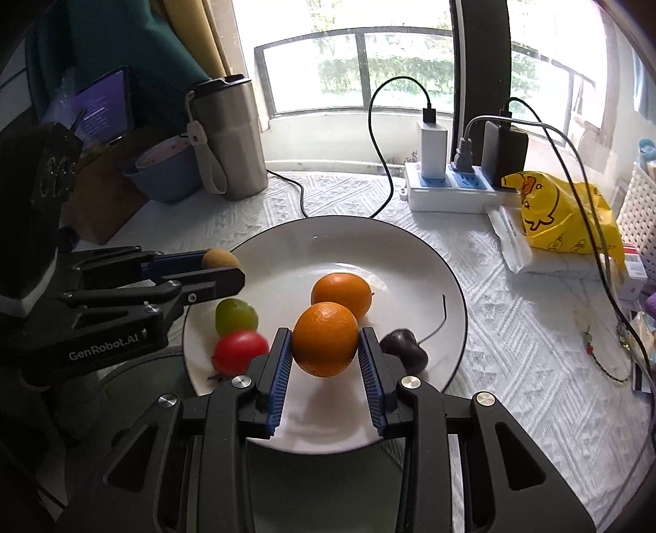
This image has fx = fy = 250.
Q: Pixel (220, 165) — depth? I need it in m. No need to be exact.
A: 0.28
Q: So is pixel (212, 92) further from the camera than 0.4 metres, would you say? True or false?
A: false
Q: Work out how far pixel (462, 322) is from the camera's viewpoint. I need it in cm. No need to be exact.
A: 12
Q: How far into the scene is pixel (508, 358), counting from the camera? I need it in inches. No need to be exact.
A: 5
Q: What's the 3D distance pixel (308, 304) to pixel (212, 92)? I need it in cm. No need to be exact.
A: 25
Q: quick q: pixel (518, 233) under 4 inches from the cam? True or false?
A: false
